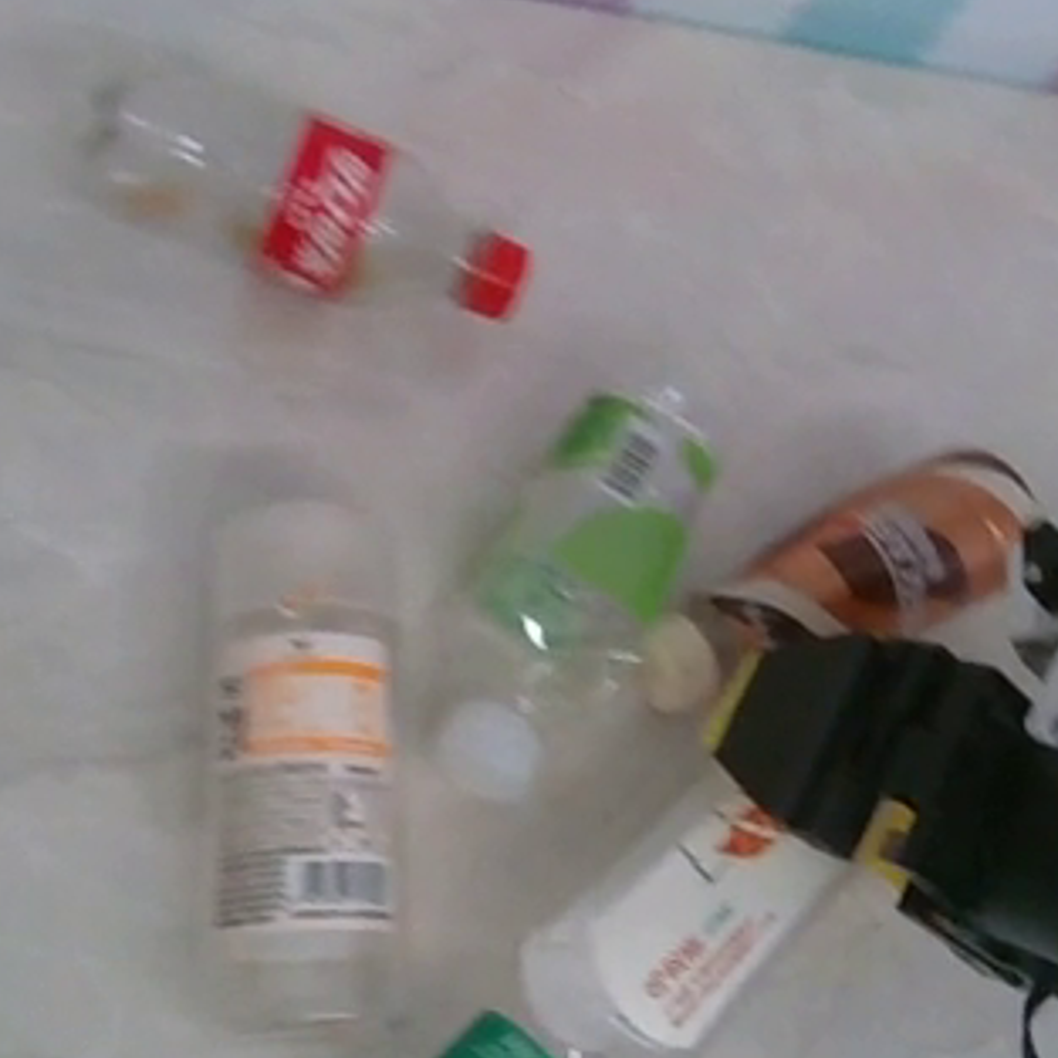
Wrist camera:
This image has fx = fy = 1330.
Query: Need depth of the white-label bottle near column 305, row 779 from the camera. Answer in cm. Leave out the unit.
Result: 36.5
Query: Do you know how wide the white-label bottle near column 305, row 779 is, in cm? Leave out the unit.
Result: 5.0
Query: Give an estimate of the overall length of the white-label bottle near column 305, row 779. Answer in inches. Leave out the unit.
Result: 5.8
